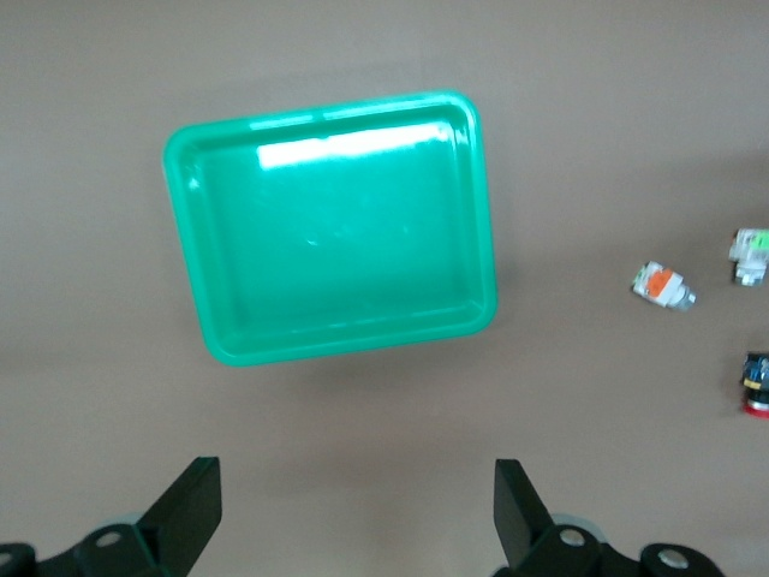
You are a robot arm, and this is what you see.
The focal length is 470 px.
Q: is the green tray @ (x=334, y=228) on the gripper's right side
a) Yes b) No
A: b) No
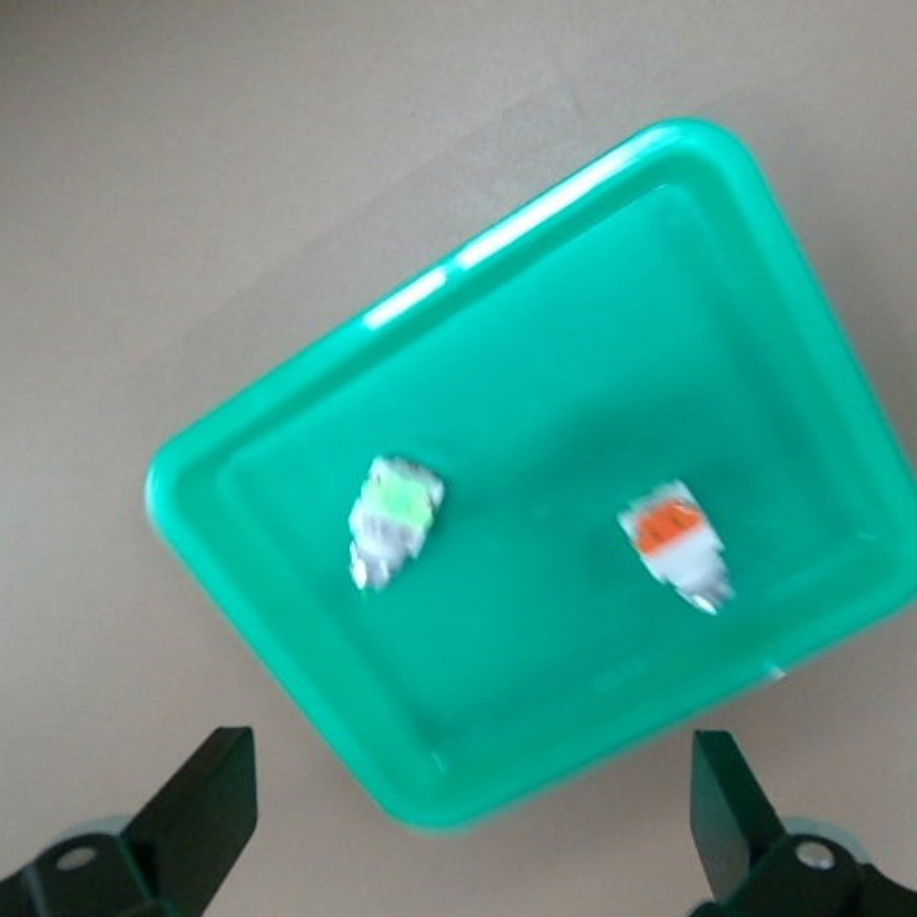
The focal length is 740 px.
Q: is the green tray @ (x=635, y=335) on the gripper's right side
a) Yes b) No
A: a) Yes
